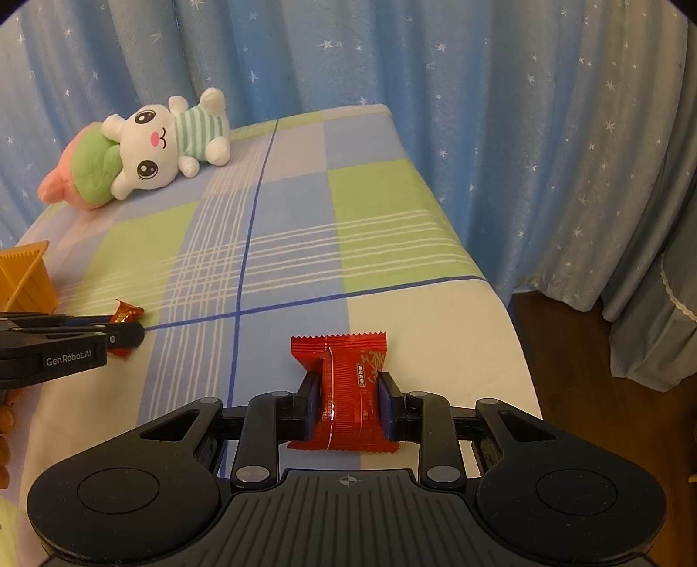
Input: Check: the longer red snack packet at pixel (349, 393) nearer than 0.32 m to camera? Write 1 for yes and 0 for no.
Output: 1
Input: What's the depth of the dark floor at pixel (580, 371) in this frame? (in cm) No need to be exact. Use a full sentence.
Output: Measured from the camera, the dark floor at pixel (580, 371) is 87 cm away.
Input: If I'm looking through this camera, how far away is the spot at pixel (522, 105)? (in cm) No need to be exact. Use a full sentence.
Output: The camera is separated from the spot at pixel (522, 105) by 47 cm.
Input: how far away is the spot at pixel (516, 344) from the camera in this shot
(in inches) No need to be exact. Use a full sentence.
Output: Seen from the camera, the spot at pixel (516, 344) lies at a depth of 7 in.
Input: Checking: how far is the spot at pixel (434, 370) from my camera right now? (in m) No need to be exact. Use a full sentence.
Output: In this image, the depth of the spot at pixel (434, 370) is roughly 0.17 m.
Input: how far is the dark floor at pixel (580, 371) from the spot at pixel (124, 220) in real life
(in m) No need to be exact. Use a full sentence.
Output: In the real scene, the spot at pixel (124, 220) and the dark floor at pixel (580, 371) are separated by 1.23 m, point to point.
